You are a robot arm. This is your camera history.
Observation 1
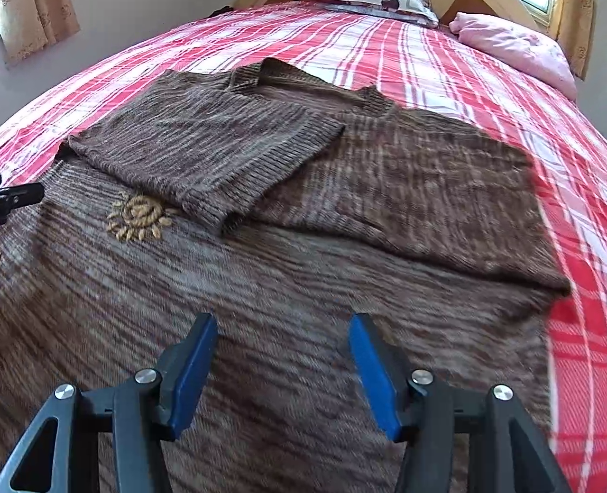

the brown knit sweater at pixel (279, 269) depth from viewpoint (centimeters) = 14.3
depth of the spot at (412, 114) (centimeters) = 25.6
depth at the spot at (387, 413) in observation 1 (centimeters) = 6.8
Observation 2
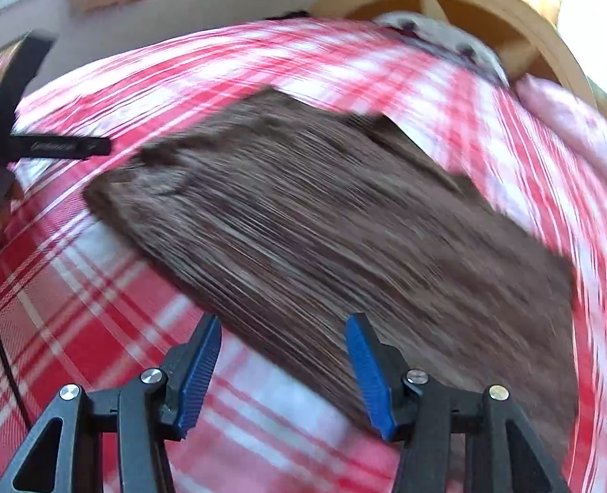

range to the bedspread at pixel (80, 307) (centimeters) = 14.0
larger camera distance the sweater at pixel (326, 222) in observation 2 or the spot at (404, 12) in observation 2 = spot at (404, 12) in observation 2
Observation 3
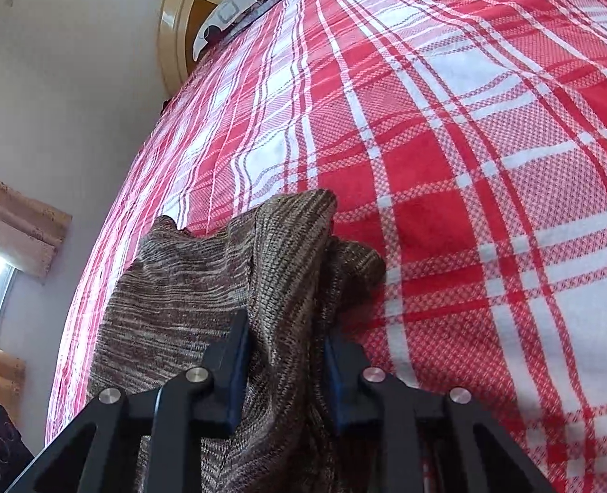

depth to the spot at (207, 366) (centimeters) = 8.2
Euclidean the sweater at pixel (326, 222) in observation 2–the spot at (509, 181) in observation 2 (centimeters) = 32.5
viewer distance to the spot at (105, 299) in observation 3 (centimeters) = 37.5
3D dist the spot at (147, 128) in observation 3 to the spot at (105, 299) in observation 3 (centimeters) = 186.2
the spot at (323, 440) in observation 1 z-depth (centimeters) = 9.4
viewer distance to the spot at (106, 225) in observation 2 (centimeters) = 18.0
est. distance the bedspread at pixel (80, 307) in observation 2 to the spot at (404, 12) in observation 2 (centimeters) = 179.2
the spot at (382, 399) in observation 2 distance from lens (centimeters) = 7.4
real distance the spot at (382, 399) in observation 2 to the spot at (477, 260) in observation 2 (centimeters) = 19.5
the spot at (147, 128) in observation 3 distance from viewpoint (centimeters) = 176.3
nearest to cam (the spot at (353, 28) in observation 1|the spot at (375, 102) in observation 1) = spot at (375, 102) in observation 1
